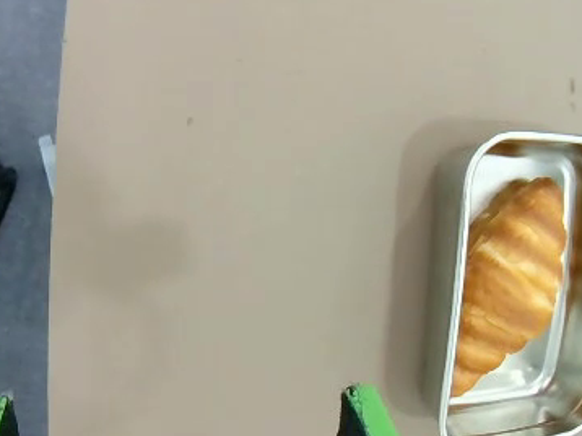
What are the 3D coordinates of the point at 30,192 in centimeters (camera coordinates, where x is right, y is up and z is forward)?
(-53.9, 5.7, 114.3)

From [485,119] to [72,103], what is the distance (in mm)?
244

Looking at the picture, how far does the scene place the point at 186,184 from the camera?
32.0 centimetres

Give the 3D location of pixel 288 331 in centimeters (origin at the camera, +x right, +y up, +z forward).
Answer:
(-0.1, -6.7, 34.5)

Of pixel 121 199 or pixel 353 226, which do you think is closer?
pixel 121 199

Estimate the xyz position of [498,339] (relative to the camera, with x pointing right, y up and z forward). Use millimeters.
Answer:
(125, -69, 332)

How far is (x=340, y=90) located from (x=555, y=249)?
0.157m

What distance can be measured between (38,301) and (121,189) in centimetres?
99.2

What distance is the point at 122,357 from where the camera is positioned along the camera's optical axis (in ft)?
1.073

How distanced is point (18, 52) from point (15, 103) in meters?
0.107

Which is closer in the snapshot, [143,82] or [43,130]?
[143,82]

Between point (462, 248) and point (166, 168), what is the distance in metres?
0.166

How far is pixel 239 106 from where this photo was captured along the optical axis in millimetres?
320

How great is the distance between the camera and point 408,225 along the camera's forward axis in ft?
1.151

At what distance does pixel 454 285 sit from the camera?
321 mm

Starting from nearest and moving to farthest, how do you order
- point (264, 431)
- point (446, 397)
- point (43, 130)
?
point (446, 397), point (264, 431), point (43, 130)

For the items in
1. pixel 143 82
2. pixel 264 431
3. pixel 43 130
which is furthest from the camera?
pixel 43 130

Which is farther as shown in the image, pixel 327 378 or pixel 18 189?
pixel 18 189

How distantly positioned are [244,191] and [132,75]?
0.089 metres

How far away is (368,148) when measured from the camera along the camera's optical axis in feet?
1.112

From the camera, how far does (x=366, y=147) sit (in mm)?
338

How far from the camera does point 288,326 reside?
345 millimetres

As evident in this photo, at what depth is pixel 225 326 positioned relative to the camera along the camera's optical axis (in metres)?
0.337
